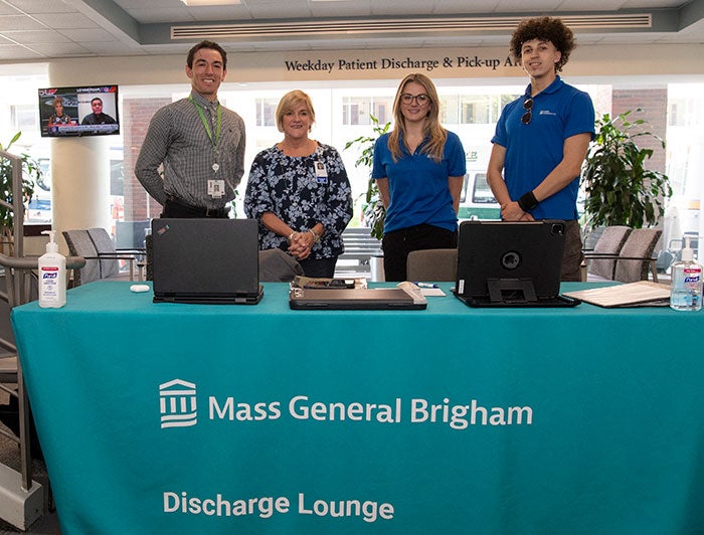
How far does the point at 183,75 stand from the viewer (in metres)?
6.77

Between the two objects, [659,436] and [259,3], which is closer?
[659,436]

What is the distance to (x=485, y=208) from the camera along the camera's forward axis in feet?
27.9

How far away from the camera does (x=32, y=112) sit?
9.96 meters

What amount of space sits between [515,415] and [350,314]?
521 mm

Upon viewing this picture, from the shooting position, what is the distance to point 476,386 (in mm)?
1532

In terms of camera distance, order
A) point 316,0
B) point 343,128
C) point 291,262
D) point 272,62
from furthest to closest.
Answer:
1. point 343,128
2. point 272,62
3. point 316,0
4. point 291,262

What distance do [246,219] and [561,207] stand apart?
1423 mm

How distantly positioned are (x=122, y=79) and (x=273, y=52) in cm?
183

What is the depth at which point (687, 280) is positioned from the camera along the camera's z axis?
1.58 m

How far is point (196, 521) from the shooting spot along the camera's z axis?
5.12 ft

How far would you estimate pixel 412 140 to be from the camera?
2.64 meters

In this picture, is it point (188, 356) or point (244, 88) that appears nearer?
point (188, 356)

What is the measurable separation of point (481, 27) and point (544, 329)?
17.1 ft

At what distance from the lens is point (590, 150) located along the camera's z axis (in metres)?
6.47

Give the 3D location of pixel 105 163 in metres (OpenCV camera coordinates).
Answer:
(-3.10, -1.31, 7.21)

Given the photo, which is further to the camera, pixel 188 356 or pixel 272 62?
pixel 272 62

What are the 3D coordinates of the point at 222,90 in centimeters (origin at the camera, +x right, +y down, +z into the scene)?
(-164, -226, 730)

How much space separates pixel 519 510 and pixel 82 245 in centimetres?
468

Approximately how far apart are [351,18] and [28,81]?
5.28m

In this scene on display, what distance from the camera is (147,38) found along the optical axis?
631 centimetres

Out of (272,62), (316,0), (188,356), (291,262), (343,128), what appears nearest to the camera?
(188,356)

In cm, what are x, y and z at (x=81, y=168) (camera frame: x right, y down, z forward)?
(-329, -121, 700)
